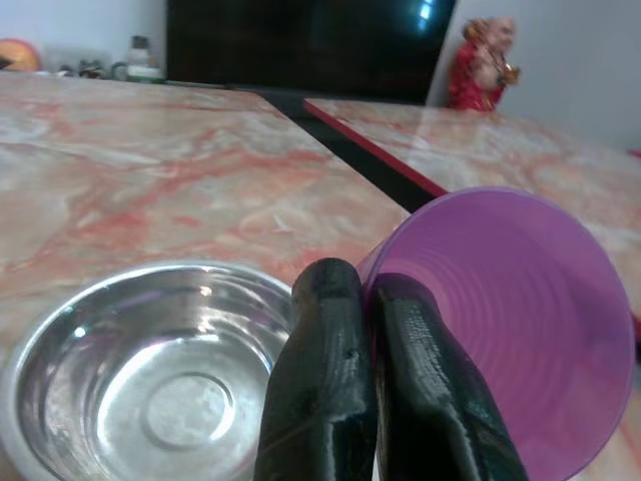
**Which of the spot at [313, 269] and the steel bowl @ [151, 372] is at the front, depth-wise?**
spot at [313, 269]

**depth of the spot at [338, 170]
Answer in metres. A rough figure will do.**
0.57

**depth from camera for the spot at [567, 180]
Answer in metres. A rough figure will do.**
0.75

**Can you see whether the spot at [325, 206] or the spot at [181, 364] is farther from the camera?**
spot at [325, 206]

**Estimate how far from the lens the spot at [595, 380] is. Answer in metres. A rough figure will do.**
0.11

